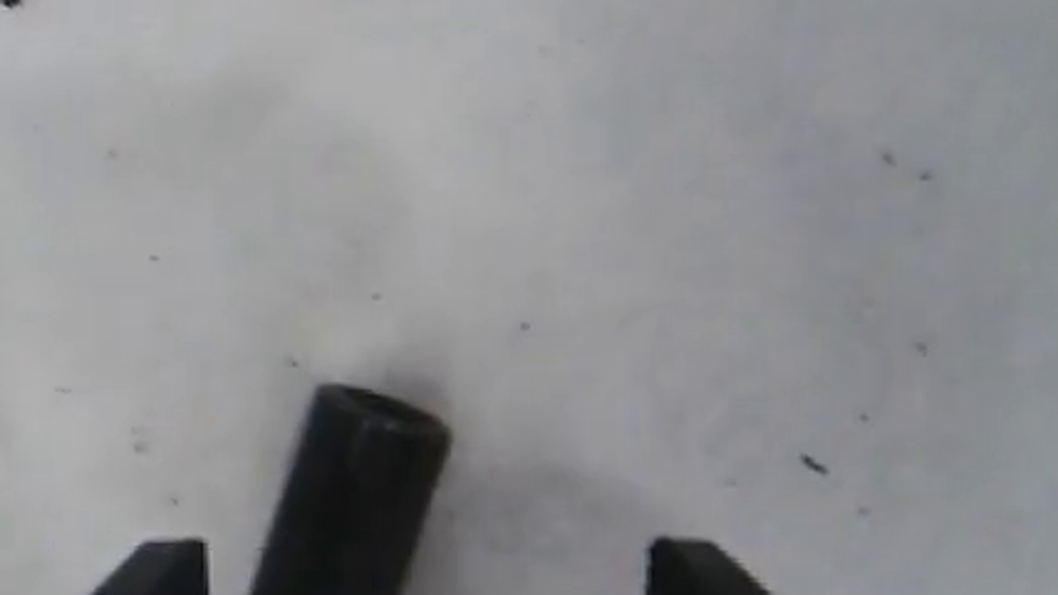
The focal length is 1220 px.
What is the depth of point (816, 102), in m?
0.144
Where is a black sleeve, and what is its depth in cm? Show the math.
Location: (343, 539)
Opposite edges: (274, 518), (411, 564)
Span in pixels = sqrt((411 - 274)^2 + (564 - 518)^2) = 145 px
Real span: about 1.7 cm
Depth = focal length * real span / span in pixels = 1220 * 1.7 / 145 = 14.3 cm
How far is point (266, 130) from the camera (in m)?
0.160
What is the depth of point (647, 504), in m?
0.148
